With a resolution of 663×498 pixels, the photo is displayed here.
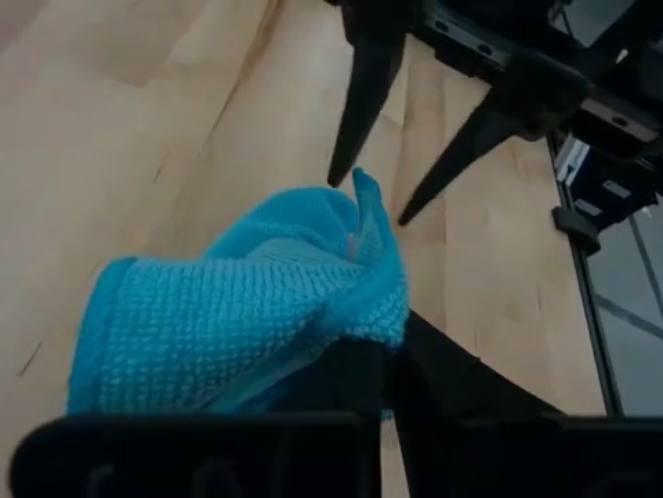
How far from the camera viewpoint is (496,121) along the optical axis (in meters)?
0.173

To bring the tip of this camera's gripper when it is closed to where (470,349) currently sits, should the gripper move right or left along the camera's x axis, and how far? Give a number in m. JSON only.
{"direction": "right", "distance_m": 0.077}

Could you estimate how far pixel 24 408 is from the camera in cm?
17.1

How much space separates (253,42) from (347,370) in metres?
0.338

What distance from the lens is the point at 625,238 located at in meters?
2.309

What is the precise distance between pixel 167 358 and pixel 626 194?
0.692 metres

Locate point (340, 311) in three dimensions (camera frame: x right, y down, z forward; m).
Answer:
(0.002, 0.013, 0.091)

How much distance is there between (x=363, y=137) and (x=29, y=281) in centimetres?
15.4

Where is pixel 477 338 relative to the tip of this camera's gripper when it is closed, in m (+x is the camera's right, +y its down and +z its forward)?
(0.085, 0.041, 0.192)

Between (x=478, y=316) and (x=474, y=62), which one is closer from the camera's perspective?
(x=474, y=62)

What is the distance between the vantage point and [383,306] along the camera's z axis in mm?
93

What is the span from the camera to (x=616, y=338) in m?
1.828

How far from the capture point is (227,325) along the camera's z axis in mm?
89

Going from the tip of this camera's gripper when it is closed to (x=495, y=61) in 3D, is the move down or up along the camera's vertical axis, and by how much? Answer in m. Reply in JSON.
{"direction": "up", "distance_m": 0.098}

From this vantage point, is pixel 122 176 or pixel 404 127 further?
pixel 404 127

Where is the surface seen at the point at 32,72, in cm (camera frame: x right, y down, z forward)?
(-16.1, -9.5, 24.7)

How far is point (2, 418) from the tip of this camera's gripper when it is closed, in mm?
153

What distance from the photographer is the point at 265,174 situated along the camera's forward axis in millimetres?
286

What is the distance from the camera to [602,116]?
0.188 metres

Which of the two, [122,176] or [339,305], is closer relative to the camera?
[339,305]

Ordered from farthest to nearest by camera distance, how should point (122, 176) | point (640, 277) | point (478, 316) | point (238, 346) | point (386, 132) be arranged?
point (640, 277) → point (386, 132) → point (478, 316) → point (122, 176) → point (238, 346)

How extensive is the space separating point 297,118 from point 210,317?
263 mm

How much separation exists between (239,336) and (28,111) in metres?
0.218

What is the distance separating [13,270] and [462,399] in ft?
0.664

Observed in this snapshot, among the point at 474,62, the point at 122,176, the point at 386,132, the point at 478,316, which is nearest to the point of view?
the point at 474,62

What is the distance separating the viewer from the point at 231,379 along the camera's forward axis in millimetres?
88

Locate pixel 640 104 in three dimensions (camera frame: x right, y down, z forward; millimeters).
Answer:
(121, -57, 169)
